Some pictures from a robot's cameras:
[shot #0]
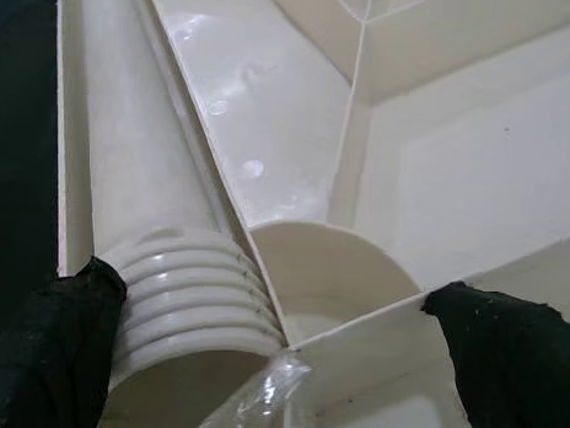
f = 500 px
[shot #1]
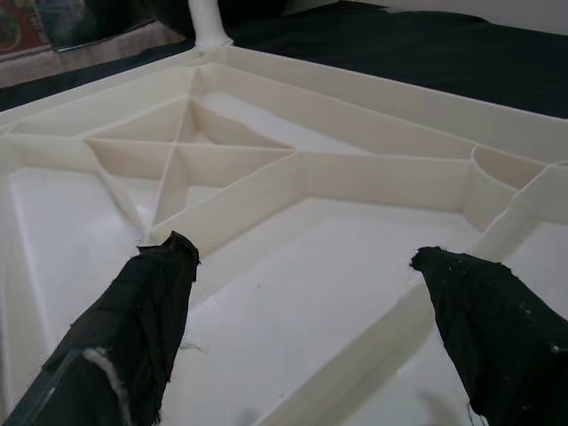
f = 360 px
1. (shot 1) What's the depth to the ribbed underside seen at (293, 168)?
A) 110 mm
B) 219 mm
B
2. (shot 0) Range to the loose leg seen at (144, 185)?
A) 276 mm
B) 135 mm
B
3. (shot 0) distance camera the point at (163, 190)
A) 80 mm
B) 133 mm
B
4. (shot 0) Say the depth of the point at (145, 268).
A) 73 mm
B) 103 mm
B
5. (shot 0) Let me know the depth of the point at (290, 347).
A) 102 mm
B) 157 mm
A
